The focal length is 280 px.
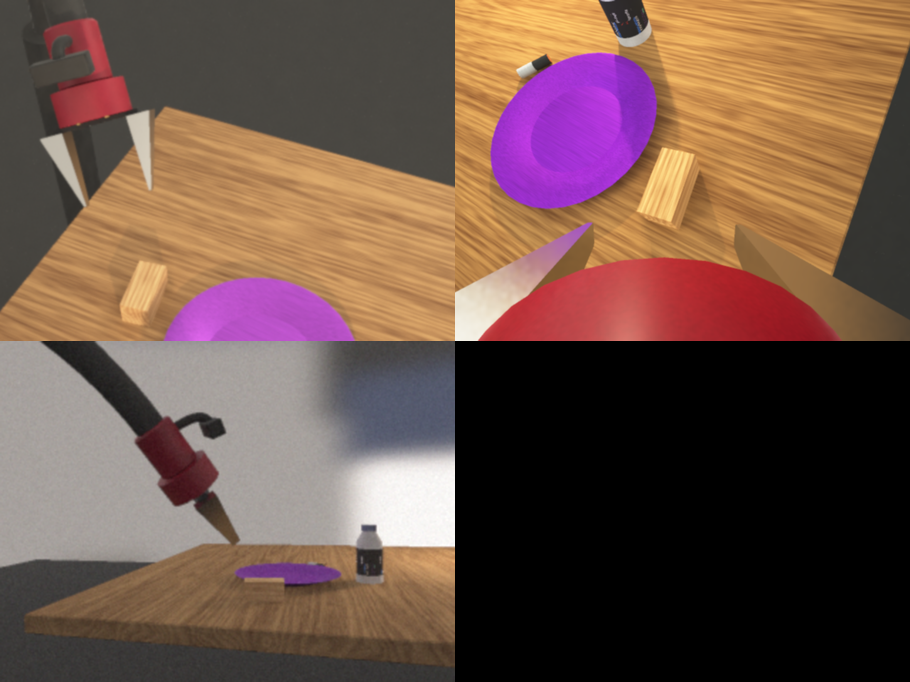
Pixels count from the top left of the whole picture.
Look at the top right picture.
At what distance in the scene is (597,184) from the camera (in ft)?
0.951

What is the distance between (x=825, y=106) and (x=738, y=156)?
103 millimetres

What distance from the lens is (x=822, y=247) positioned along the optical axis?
0.237 meters

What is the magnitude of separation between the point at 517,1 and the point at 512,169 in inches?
14.50

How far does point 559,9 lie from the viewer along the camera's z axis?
46.1 centimetres

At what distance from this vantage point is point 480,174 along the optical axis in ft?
1.140

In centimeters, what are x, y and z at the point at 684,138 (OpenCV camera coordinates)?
(0.2, -3.6, 30.8)

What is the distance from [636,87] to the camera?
0.336 meters

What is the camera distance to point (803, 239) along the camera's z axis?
24.3 cm

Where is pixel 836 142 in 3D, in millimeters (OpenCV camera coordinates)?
(148, -27, 272)

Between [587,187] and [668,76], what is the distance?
0.559 ft

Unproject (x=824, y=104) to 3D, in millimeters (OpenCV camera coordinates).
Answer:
(146, -69, 291)

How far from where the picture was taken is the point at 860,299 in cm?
8.1

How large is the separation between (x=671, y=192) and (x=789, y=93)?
0.560 feet

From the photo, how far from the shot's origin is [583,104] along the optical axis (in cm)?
35.5

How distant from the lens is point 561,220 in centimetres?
29.7

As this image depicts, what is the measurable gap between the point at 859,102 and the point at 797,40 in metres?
0.106
